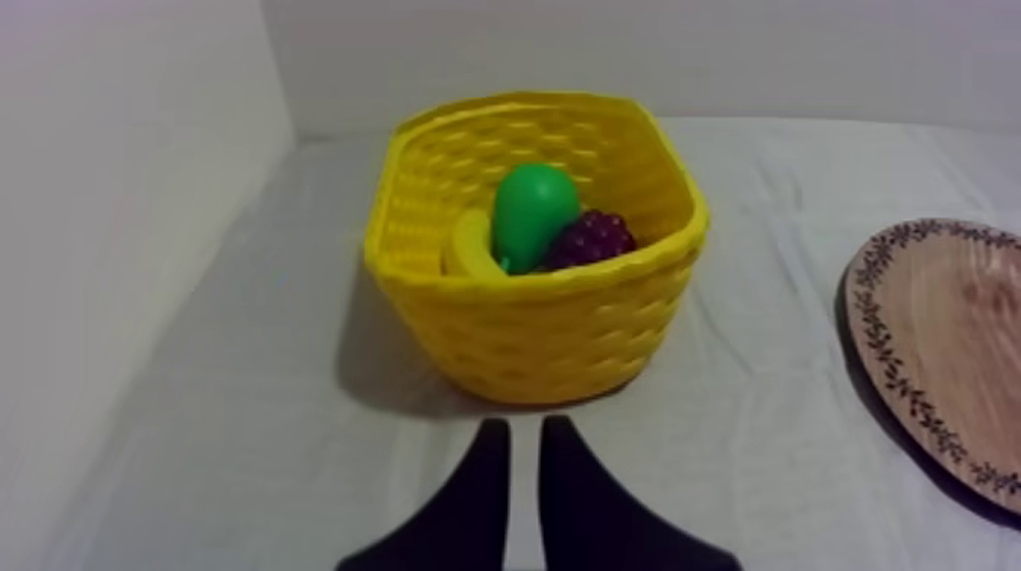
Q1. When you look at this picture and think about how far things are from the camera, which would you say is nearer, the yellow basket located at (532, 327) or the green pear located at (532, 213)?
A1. yellow basket

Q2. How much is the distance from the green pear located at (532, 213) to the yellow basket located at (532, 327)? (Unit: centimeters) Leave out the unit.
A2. 14.8

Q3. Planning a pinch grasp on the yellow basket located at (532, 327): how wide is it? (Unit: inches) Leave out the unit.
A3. 6.7

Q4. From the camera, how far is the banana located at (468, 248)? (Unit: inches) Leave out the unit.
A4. 15.7

